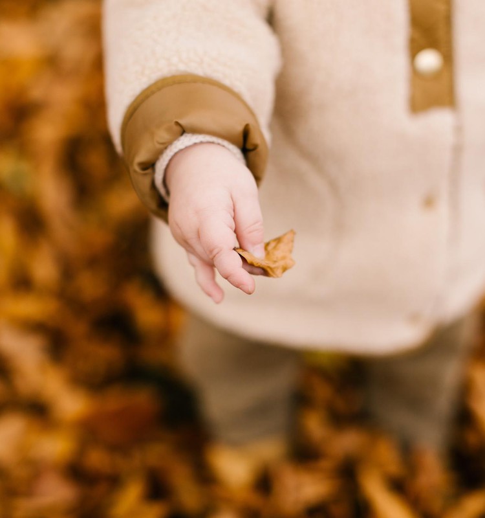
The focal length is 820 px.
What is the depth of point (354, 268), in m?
0.63
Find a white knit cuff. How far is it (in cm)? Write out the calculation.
Pixel: (182, 146)
Opposite edges: (155, 171), (223, 138)
Size in pixels = √((223 - 155)² + (171 - 138)²) = 76 px
Actual size ≈ 4.0 cm
Depth = focal length · actual size / size in pixels = 820 · 4.0 / 76 = 43.2 cm
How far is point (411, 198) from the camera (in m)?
0.59
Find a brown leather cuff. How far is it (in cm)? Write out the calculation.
Pixel: (180, 118)
Opposite edges: (122, 146), (250, 109)
Size in pixels = √((250 - 122)² + (146 - 109)²) = 133 px
Actual size ≈ 7.2 cm
Depth = focal length · actual size / size in pixels = 820 · 7.2 / 133 = 44.4 cm
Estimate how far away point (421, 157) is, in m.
0.56
